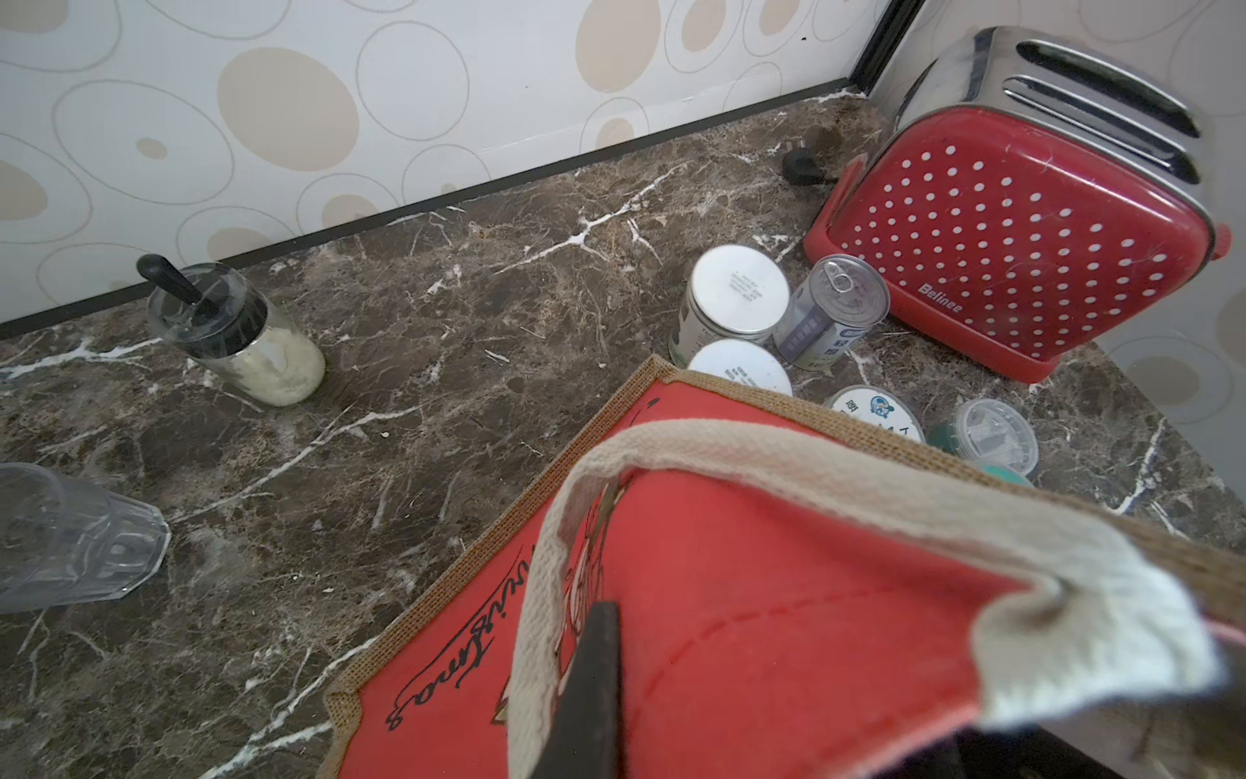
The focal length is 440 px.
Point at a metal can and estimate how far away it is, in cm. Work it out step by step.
Pixel: (841, 298)
Endpoints: (800, 284), (855, 340)
Size in pixels = sqrt((855 - 800)**2 + (340 - 284)**2) = 78 px
Real size ~ 6.8 cm
Depth = focal length * real size / size in pixels = 440 * 6.8 / 78 = 38.4 cm
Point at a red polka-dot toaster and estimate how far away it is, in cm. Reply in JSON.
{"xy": [1027, 217], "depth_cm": 35.4}
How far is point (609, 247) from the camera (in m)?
0.494
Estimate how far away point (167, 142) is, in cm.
37.1
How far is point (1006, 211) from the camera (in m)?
0.359
